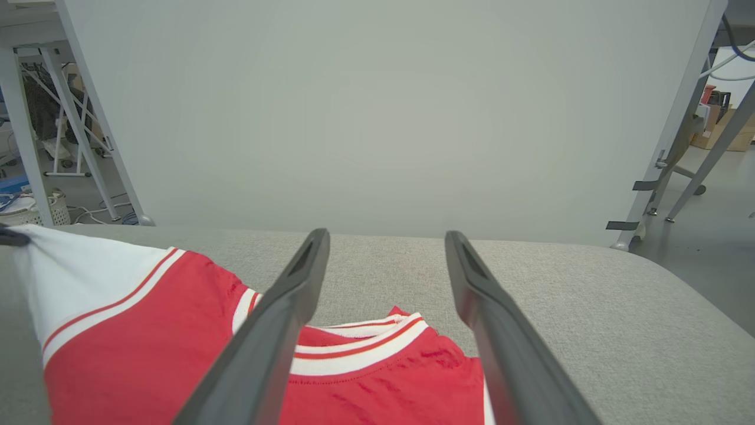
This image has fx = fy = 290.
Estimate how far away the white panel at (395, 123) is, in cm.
60.0
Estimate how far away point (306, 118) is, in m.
0.581
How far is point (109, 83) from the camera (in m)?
0.600
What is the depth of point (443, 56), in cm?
50.1
